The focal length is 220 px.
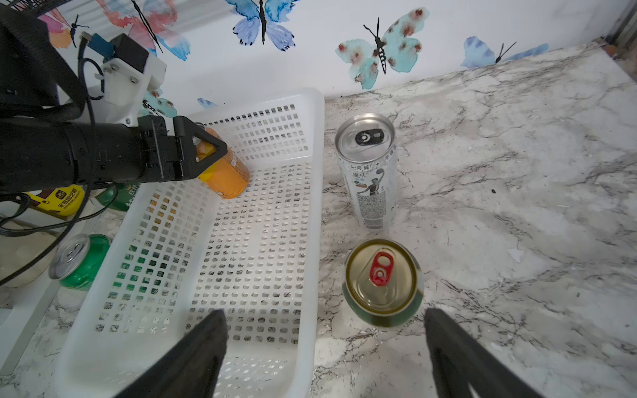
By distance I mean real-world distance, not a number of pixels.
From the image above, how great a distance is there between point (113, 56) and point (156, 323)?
0.941 ft

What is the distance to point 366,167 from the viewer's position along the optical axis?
0.190 m

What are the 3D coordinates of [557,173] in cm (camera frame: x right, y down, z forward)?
(29.8, -2.8, 27.9)

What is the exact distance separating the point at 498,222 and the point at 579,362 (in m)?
0.132

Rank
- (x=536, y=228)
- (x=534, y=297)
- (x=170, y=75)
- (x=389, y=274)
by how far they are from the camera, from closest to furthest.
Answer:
(x=389, y=274)
(x=534, y=297)
(x=536, y=228)
(x=170, y=75)

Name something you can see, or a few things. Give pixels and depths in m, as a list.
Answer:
- gold-topped can (380, 282): 0.167 m

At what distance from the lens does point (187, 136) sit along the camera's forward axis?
0.255 metres

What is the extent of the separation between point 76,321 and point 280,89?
1.454 feet

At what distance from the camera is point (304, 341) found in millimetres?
169

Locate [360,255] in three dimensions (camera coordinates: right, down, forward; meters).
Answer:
(0.033, 0.044, 0.184)

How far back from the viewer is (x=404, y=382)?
224 millimetres

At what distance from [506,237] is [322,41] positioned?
1.288 feet

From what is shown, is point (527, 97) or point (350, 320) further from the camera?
point (527, 97)

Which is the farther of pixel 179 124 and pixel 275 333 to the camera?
pixel 275 333

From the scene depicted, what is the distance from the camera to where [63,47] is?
437mm

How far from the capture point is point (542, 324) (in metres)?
0.219

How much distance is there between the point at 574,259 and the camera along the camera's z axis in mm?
235

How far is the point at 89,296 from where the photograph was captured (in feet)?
0.783
